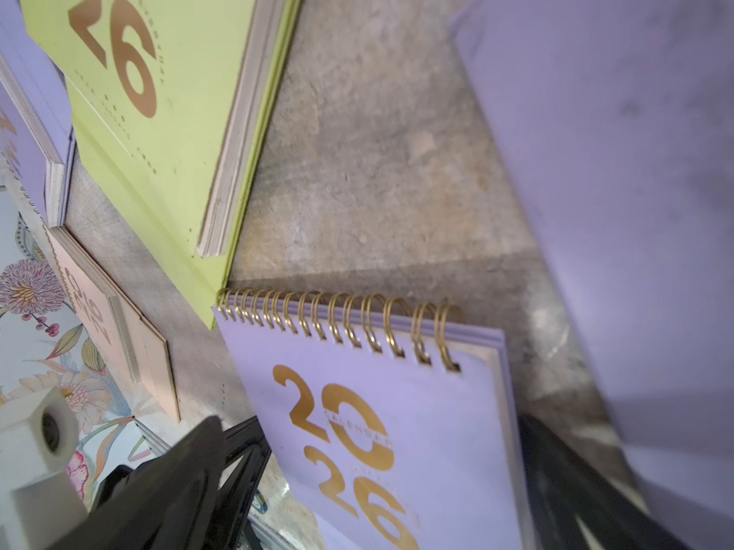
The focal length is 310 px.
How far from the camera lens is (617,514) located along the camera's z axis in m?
0.062

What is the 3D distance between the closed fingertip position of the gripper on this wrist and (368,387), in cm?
1.6

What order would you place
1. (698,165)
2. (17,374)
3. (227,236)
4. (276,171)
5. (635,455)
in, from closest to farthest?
(698,165) < (635,455) < (276,171) < (227,236) < (17,374)

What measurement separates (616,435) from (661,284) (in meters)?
0.042

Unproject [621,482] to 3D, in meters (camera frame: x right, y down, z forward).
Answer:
(0.071, 0.054, 0.086)

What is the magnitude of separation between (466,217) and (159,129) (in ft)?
0.408

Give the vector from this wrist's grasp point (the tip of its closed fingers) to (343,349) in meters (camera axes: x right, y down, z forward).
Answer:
(-0.011, -0.023, 0.013)

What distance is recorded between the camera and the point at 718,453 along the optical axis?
0.069m

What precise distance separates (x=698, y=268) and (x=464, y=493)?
8.7 centimetres

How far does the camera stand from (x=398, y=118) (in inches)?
3.21

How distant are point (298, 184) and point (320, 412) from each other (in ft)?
0.295

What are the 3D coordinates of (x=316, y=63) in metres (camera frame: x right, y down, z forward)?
(-0.015, -0.058, 0.089)

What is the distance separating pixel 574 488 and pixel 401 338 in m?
0.052

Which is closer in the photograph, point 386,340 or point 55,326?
point 386,340

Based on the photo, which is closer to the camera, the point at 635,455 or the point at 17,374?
the point at 635,455

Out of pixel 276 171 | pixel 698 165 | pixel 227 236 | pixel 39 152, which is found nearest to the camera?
pixel 698 165

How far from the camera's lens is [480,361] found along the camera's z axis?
79 mm

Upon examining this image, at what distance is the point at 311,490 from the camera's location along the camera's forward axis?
179 mm

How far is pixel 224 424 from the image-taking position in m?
0.279

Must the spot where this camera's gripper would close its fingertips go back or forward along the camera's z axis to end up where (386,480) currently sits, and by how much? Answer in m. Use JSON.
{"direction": "forward", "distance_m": 0.030}

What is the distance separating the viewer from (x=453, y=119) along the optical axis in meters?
0.074

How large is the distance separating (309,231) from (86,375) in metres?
0.735

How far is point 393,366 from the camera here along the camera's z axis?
0.097 m

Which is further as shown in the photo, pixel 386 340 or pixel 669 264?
pixel 386 340

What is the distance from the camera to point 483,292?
87 millimetres

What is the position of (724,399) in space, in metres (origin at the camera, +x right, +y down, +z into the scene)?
(0.076, 0.025, 0.065)

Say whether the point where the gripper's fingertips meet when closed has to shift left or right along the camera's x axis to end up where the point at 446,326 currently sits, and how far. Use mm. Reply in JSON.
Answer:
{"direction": "right", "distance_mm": 19}
